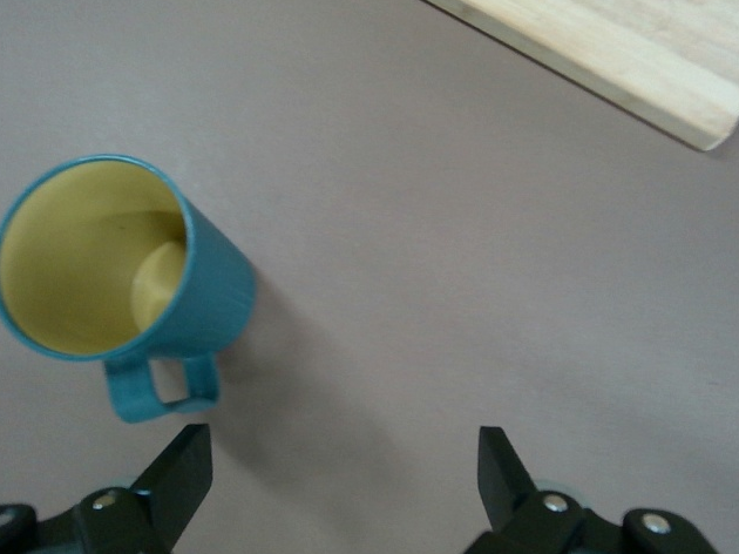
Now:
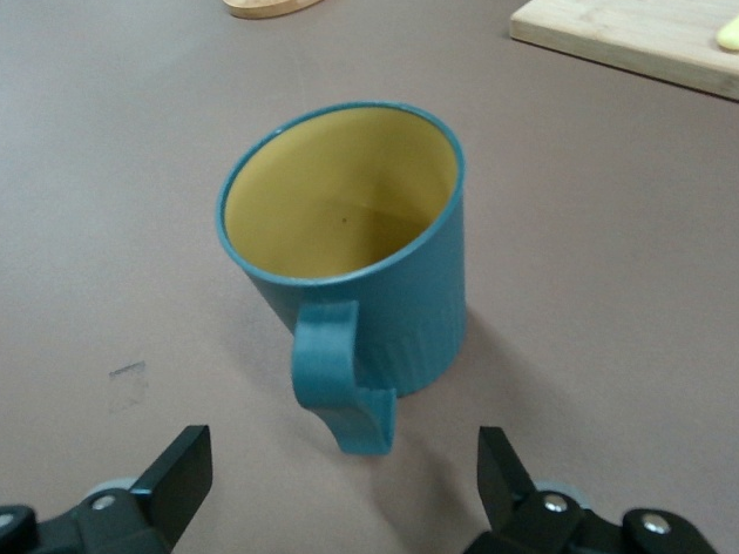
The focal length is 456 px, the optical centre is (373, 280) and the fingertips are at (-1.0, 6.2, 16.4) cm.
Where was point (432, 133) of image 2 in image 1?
[148, 173]
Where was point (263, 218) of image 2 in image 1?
[38, 264]
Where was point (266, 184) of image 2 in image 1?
[30, 239]
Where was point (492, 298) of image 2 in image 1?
[272, 260]
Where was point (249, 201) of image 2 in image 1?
[19, 262]
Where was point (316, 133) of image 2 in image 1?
[59, 188]
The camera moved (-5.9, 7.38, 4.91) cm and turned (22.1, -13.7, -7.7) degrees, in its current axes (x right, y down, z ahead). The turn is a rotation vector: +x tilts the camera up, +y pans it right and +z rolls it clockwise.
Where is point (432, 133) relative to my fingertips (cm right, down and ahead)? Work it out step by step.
Same point in image 1: (148, 173)
Lens distortion: small
Corrected for the turn = (148, 173) rotated by (-22.1, 13.7, 7.7) degrees = (279, 334)
Disparity in y = 334 - 133 = 201 px
Pixels from centre = 334 - 280 = 54 px
Depth = (focal length · move down - pixels from centre · move ahead) / disparity = (456 · 7.38 - 54 · 4.91) / 201 = (3365.28 - 265.14) / 201 = 3100.14 / 201 = 15.4 cm
Right of the camera = (x - centre x) · depth / focal length = (432 - 373) · 15.4 / 456 = 2.0 cm
Down from the camera = (y - centre y) · depth / focal length = (133 - 280) · 15.4 / 456 = -5.0 cm
Offset = (right, down, depth) - fingertips = (2.0, -5.0, 15.4) - (-1.0, 6.2, 16.4) = (3.0, -11.2, -1.0) cm
Between the fingers? no
